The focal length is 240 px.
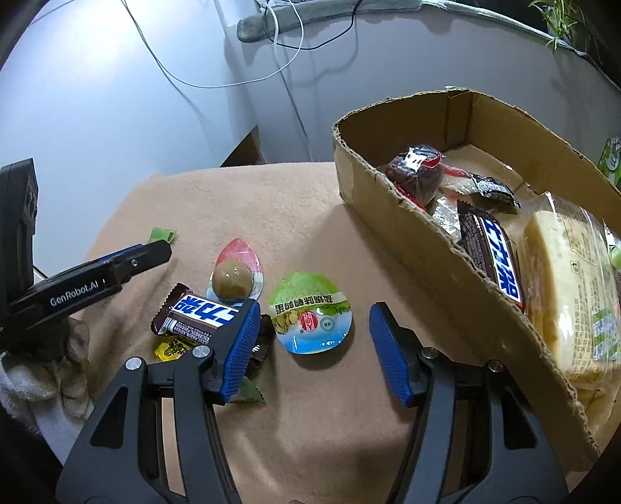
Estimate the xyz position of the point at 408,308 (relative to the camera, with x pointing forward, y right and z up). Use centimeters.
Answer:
(12.0, 5.2, -3.5)

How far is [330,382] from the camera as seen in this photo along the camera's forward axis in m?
0.105

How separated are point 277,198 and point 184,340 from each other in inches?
5.03

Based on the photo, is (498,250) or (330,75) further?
(330,75)

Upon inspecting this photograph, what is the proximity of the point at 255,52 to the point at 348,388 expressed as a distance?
0.655 metres

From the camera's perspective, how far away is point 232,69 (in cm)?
46.3

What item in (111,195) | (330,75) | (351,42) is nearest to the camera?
(111,195)

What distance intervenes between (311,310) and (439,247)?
6.5 centimetres

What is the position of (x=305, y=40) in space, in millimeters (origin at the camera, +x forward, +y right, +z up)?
(391, -15, 460)

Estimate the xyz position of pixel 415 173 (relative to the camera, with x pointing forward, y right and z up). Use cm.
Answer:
(12.1, 5.8, 4.0)

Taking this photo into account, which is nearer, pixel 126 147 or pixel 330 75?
pixel 126 147

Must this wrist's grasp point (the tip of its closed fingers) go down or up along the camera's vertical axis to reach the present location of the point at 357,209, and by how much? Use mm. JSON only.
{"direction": "up", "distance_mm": 59}

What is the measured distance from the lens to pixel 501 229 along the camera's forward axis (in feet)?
0.355

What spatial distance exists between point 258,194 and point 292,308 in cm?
12.1

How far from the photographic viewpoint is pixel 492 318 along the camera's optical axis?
61 mm

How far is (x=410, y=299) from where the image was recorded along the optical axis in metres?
0.122

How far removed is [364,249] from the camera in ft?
0.485

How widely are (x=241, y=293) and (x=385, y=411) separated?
10.4 cm

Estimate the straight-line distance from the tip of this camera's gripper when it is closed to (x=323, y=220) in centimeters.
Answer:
6.6

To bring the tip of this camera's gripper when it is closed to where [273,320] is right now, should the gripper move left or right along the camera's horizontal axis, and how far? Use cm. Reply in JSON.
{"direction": "left", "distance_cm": 2.1}

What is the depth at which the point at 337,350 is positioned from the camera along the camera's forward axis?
0.115 meters

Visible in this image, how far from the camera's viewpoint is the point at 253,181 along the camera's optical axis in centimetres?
21.3

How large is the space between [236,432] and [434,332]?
0.119 meters

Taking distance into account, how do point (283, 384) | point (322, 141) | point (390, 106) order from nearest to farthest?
1. point (283, 384)
2. point (390, 106)
3. point (322, 141)

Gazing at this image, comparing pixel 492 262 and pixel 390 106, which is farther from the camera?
pixel 390 106

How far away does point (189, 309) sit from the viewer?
124 mm

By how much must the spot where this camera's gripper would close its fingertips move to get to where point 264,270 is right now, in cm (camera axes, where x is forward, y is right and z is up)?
(2.4, -3.2, 2.0)
